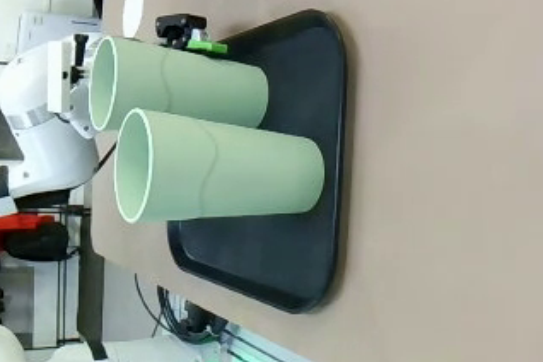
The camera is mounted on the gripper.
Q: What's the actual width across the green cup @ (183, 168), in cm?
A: ~7.1 centimeters
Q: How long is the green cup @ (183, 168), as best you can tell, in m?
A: ~0.172 meters
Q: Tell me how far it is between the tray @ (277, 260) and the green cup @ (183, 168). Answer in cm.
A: ~17.0 centimeters
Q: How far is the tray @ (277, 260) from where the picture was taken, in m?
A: ~0.574 meters
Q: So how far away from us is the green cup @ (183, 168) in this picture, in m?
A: ~0.441 meters
